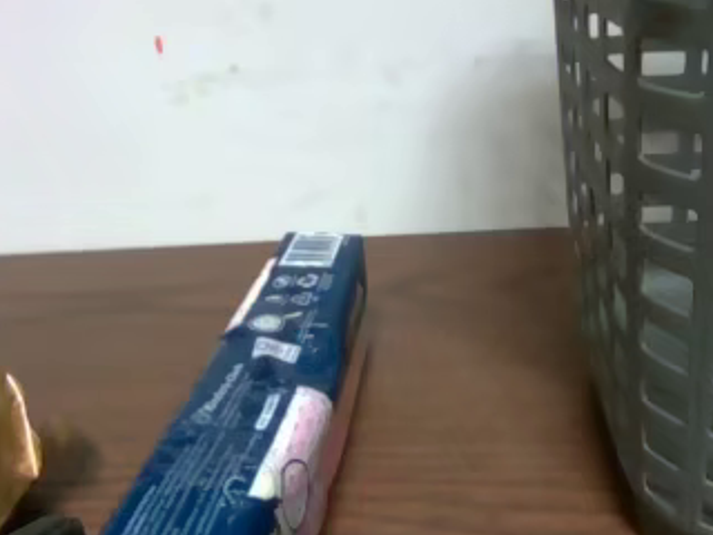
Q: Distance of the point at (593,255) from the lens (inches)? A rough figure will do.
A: Maybe 12 in.
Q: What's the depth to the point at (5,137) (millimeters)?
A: The depth is 639 mm.
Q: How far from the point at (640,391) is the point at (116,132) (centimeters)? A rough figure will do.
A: About 50 cm.
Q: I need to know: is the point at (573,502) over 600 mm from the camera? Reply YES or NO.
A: NO
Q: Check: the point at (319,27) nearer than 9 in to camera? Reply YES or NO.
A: NO
